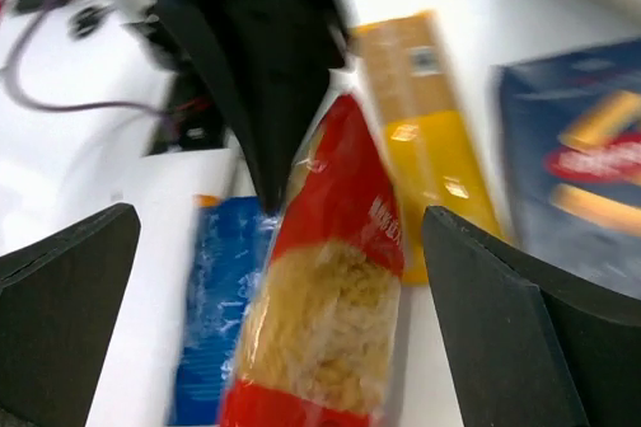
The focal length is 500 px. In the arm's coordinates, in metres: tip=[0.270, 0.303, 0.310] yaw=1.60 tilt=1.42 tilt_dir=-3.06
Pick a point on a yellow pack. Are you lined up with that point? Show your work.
Yellow pack: pixel (434, 164)
Spot straight below the gripper: (425, 360)
Offset right in the picture ≈ 0.031 m
Offset up in the picture ≈ 0.153 m
Picture right, in the arm's axes = (cos(yaw), sin(yaw)) = (cos(1.60), sin(1.60)) = (-0.029, 1.000)
Picture up, in the arm's axes = (-sin(yaw), cos(yaw)) = (-1.000, -0.029)
Move = offset right * picture right + offset up * picture up = 0.031 * (-0.029, 1.000) + 0.153 * (-1.000, -0.029) = (-0.154, 0.027) m
New position = tip + move = (0.270, 0.303) + (-0.154, 0.027) = (0.116, 0.330) m
Length of the move = sqrt((-0.154)^2 + 0.027^2) = 0.156 m
Lined up (within 0.02 m)? 0.156 >= 0.02, so no
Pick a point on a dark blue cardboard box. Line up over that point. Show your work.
Dark blue cardboard box: pixel (595, 120)
Spot straight below the gripper: (425, 360)
Offset right in the picture ≈ 0.150 m
Offset up in the picture ≈ 0.145 m
Picture right, in the arm's axes = (cos(yaw), sin(yaw)) = (cos(1.60), sin(1.60)) = (-0.029, 1.000)
Picture up, in the arm's axes = (-sin(yaw), cos(yaw)) = (-1.000, -0.029)
Move = offset right * picture right + offset up * picture up = 0.150 * (-0.029, 1.000) + 0.145 * (-1.000, -0.029) = (-0.149, 0.146) m
New position = tip + move = (0.270, 0.303) + (-0.149, 0.146) = (0.121, 0.449) m
Length of the move = sqrt((-0.149)^2 + 0.146^2) = 0.209 m
Lined up before moving (within 0.02 m)? 0.209 >= 0.02, so no
